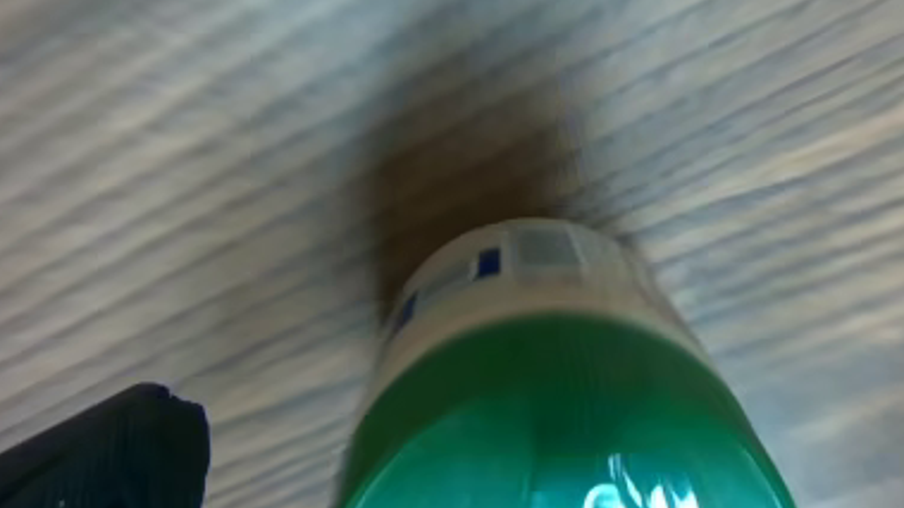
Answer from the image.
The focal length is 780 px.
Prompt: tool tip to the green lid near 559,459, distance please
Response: 0.4 centimeters.

